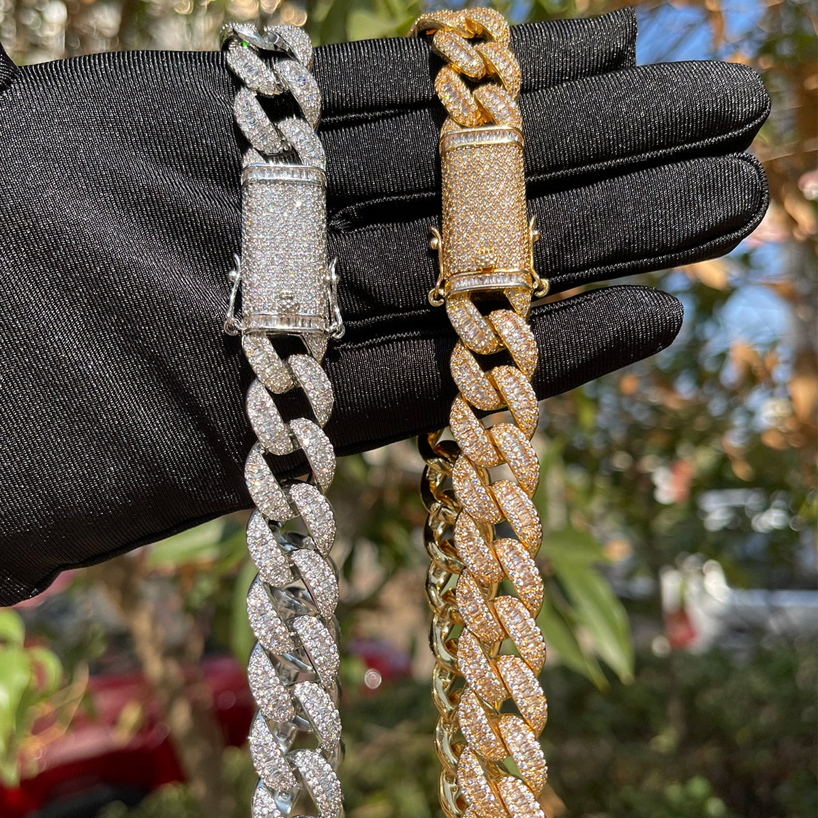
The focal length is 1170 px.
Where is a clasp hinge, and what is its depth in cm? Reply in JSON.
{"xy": [234, 292], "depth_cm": 26.4}
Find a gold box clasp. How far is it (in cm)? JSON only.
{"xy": [483, 215], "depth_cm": 26.3}
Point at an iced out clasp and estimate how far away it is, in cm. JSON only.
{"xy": [283, 256], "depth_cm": 26.0}
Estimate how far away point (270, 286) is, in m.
0.258
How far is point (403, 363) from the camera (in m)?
0.284
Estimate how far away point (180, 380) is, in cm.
28.1
